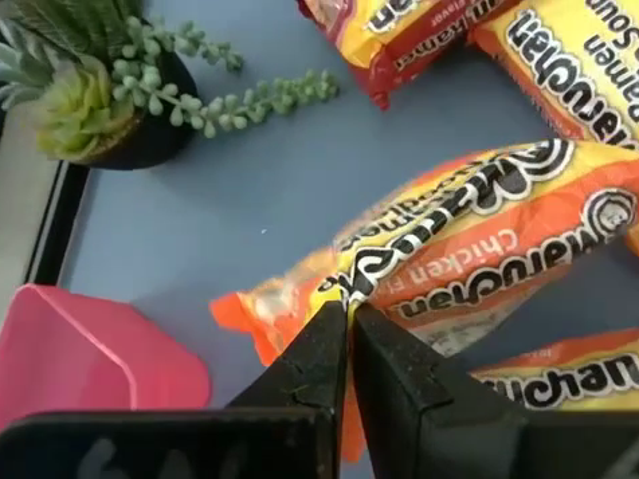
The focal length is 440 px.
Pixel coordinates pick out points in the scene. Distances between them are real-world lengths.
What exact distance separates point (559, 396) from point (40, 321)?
0.28 metres

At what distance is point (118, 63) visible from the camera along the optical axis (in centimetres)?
24.0

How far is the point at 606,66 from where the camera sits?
16.2 cm

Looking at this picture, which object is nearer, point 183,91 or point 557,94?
point 557,94

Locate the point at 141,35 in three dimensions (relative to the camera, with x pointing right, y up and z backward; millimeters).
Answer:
(-101, 115, -243)

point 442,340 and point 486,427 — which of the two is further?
point 442,340

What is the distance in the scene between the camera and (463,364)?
20.1 cm

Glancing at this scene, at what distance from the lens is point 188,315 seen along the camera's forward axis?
0.28 m

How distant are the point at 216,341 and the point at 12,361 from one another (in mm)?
127

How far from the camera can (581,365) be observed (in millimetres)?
158

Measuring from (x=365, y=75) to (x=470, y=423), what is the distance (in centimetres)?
18.6

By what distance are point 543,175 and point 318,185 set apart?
15.2 cm

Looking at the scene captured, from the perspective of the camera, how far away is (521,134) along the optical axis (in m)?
0.21

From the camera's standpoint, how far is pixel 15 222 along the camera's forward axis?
1.85 metres

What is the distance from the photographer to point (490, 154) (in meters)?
0.12

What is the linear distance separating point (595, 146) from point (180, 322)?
0.25m

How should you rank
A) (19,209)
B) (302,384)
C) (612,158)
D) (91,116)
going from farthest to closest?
(19,209) → (91,116) → (612,158) → (302,384)

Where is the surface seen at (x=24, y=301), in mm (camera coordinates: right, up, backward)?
(-178, -37, -255)

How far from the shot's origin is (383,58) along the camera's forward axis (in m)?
0.20

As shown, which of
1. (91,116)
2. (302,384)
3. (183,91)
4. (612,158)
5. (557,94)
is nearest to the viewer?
(302,384)

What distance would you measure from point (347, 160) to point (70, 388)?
252 mm

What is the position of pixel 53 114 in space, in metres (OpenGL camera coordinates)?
(-0.155, 0.073, -0.248)

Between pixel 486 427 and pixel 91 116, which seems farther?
pixel 91 116
